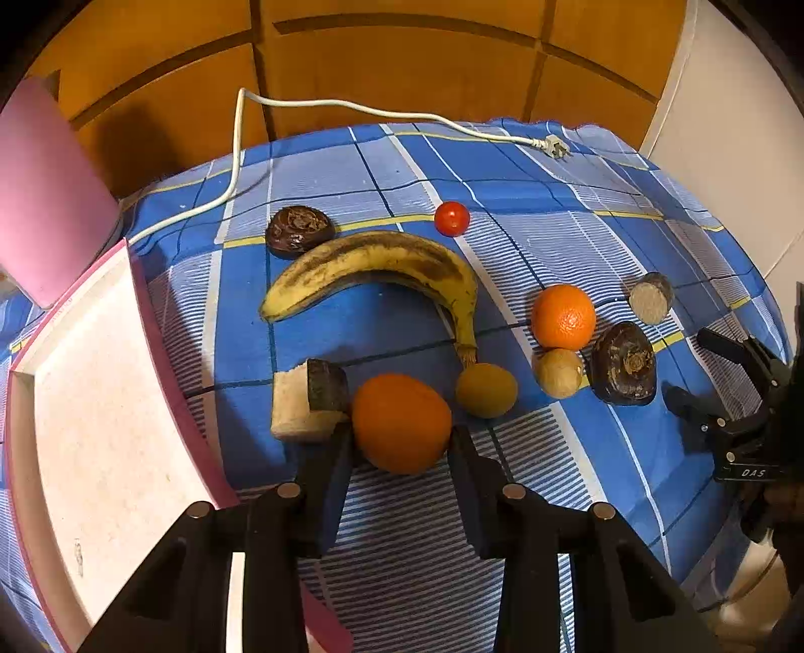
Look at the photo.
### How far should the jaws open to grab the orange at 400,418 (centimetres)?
Roughly 3.6cm.

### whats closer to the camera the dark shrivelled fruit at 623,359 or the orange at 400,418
The orange is closer to the camera.

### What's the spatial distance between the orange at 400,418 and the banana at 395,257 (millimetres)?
Roughly 95mm.

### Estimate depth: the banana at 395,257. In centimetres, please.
Around 16.4cm.

